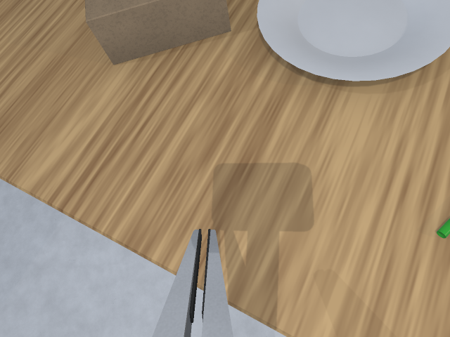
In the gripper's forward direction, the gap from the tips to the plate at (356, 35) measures 18.2 cm.
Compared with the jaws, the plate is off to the right.
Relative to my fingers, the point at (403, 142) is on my right.
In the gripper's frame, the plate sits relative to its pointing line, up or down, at 4.9 cm up.
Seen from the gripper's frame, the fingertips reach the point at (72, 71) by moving 13.5 cm to the left, 1.5 cm up and 20.2 cm forward.
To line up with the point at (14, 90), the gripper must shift left.
